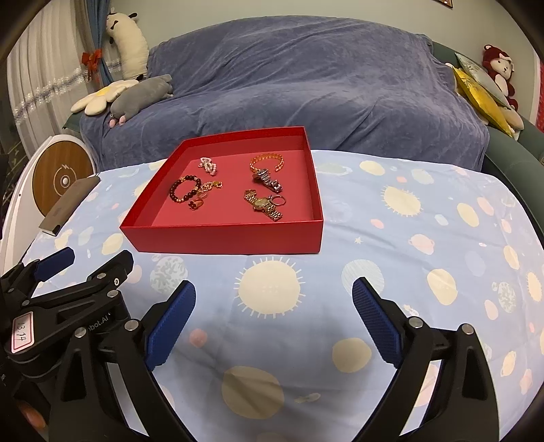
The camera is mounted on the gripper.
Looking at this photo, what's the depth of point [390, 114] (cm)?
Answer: 64.3 cm
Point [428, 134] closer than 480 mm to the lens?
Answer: Nope
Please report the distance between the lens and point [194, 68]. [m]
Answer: 1.048 m
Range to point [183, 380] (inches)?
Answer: 5.2 in
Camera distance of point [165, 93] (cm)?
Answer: 101.0 cm
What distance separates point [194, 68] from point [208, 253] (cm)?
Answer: 140.2 cm
